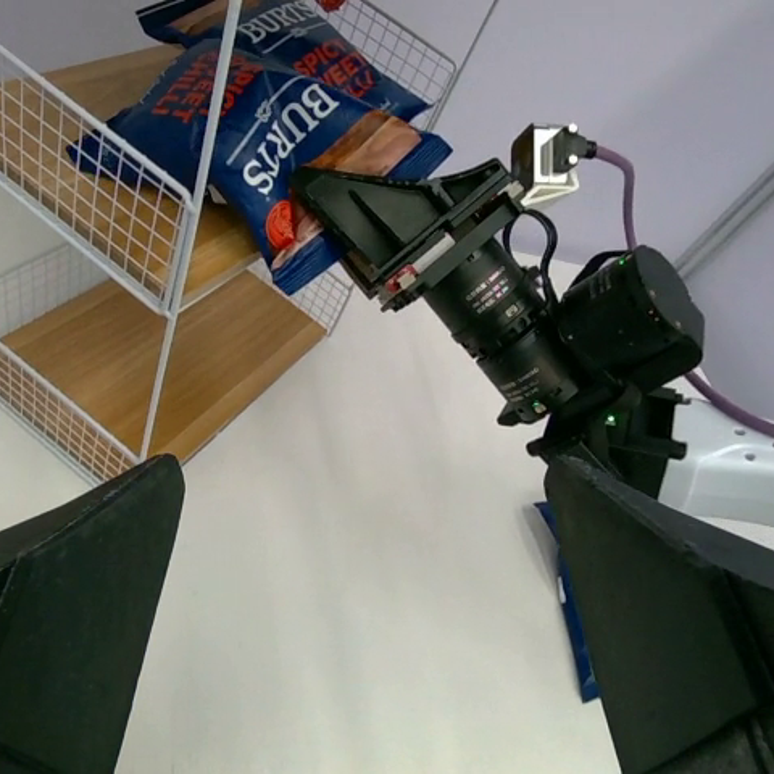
how far the bag @ (287, 33) from gripper fingers
Roughly is fine.
=> My estimate: 408mm.
